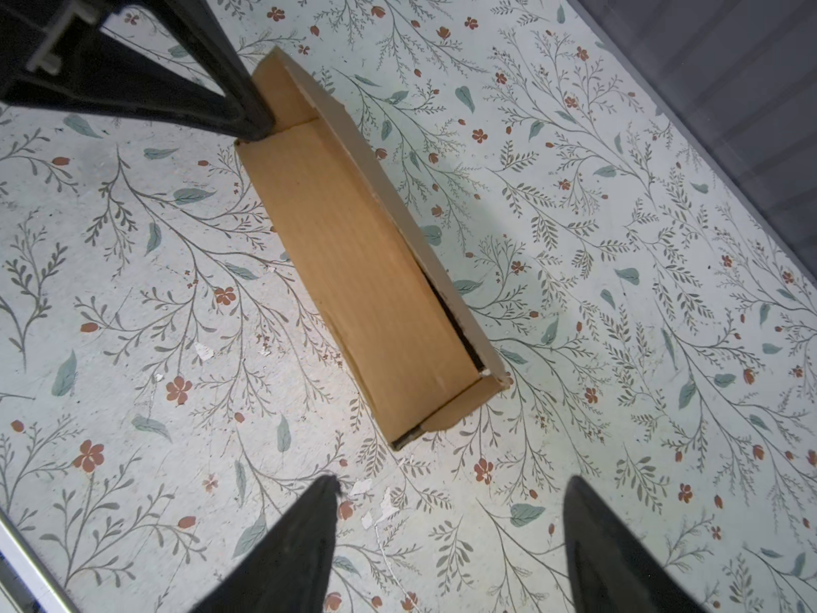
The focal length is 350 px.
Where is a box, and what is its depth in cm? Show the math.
Position in the image: (423, 360)
Edges: (275, 125), (457, 422)
Span in the image = sqrt((457 - 275)**2 + (422 - 125)**2) = 348 px
Real span ~ 15.4 cm
Distance = focal length * real span / span in the image = 350 * 15.4 / 348 = 15.5 cm
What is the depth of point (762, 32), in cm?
37.5
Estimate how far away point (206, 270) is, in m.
0.285
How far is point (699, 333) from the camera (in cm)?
38.4
